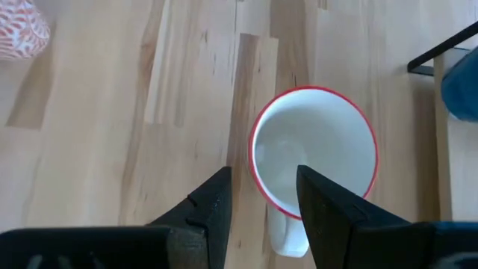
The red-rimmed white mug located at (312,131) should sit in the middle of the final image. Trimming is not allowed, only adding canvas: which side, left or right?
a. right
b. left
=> a.
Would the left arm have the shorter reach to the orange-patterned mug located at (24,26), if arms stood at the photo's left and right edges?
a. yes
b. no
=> a.
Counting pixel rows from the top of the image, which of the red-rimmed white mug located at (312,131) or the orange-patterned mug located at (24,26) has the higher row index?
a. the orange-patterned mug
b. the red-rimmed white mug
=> b.
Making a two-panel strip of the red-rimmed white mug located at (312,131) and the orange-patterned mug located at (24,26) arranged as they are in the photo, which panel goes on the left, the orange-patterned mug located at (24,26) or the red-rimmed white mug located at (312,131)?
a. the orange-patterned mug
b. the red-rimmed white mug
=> a.
